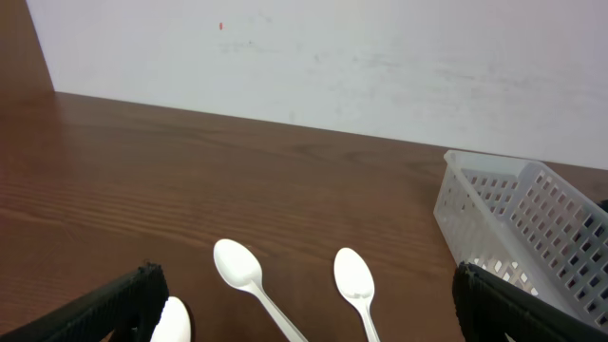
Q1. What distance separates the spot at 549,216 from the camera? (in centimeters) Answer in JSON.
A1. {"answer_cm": 35.1}

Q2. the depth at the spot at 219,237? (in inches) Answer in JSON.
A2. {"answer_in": 13.3}

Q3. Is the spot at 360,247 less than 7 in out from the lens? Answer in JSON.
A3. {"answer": false}

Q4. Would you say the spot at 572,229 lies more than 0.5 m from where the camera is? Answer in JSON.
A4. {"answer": false}

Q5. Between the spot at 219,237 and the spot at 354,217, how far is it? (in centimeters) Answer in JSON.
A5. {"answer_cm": 16.7}

